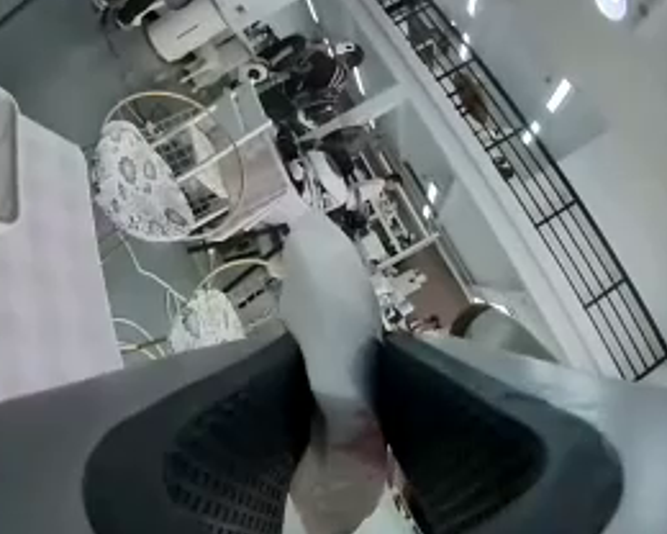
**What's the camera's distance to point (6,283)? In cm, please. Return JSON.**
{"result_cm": 38.6}

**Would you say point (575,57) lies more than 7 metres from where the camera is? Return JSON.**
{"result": false}

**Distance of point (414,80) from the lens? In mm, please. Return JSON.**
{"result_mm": 4769}

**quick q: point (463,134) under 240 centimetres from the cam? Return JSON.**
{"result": false}

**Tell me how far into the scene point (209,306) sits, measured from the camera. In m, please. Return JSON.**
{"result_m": 1.113}

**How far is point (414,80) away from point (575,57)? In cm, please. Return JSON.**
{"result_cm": 255.2}

